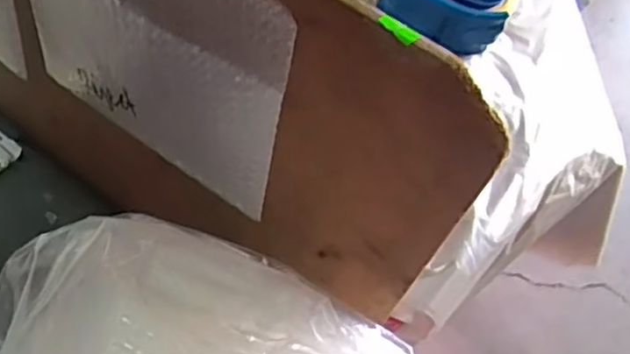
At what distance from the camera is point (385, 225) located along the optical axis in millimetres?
474

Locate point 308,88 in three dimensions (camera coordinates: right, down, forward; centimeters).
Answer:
(-0.6, -5.3, 40.5)

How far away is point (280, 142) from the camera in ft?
1.493

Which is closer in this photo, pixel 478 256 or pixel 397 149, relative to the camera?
pixel 397 149

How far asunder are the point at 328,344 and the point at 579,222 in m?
0.602

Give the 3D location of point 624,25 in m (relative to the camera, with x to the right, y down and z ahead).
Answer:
(0.863, -0.419, 2.001)

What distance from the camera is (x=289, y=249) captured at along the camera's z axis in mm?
572

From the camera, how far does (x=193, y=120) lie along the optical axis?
0.488m

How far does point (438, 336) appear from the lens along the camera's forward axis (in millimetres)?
1441

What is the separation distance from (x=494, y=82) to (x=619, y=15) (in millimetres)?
1534

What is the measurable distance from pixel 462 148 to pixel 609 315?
1378mm

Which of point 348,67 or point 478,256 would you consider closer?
point 348,67

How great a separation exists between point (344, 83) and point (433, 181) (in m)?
0.082

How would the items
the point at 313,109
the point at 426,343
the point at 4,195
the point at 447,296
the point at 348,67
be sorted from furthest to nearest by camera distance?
the point at 426,343, the point at 4,195, the point at 447,296, the point at 313,109, the point at 348,67

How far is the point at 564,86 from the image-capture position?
765mm

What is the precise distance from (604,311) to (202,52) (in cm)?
142.4

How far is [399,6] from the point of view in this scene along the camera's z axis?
28.68 inches

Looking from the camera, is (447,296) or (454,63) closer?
(454,63)

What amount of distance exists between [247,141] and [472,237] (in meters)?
0.250

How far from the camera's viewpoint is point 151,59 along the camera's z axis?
1.481 feet

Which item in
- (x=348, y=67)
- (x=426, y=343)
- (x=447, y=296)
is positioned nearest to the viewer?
(x=348, y=67)

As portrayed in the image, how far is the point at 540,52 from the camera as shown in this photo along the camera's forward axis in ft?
2.520

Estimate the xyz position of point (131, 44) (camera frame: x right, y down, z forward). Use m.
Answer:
(-0.130, -0.093, 0.457)
